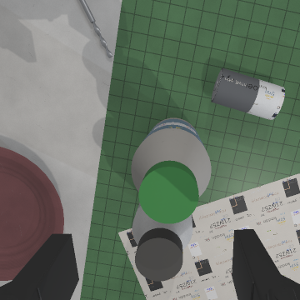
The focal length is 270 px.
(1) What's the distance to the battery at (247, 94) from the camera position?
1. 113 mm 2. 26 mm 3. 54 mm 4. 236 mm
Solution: 4
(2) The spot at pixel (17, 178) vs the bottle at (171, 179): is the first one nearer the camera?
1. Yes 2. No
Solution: 2
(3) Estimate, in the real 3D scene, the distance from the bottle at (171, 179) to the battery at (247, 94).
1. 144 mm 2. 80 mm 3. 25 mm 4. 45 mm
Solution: 1
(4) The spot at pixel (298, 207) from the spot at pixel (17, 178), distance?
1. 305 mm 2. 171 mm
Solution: 1
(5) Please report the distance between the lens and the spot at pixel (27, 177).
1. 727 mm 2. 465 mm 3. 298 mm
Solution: 3
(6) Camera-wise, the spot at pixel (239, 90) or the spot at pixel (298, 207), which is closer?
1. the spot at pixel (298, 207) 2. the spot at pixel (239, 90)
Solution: 2
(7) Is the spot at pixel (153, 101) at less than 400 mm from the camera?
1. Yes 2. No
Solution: 1
